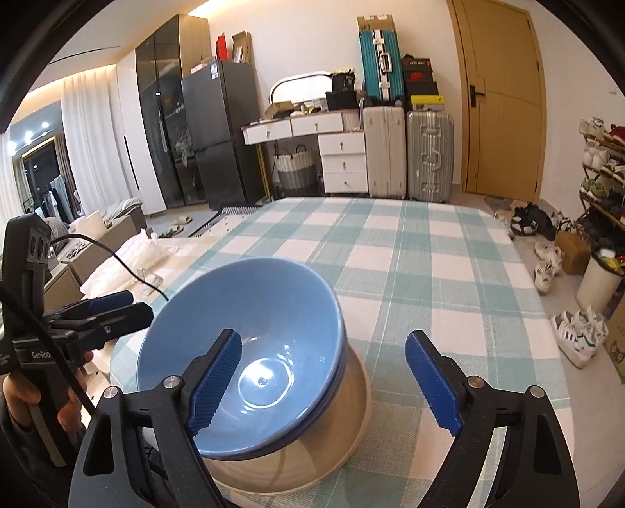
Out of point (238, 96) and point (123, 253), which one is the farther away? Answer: Point (238, 96) is further away.
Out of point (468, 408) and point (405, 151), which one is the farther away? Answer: Point (405, 151) is further away.
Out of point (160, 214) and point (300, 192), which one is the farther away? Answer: Point (160, 214) is further away.
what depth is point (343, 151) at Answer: Depth: 5.7 ft.
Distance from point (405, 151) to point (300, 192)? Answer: Roughly 3.2 ft in a straight line.
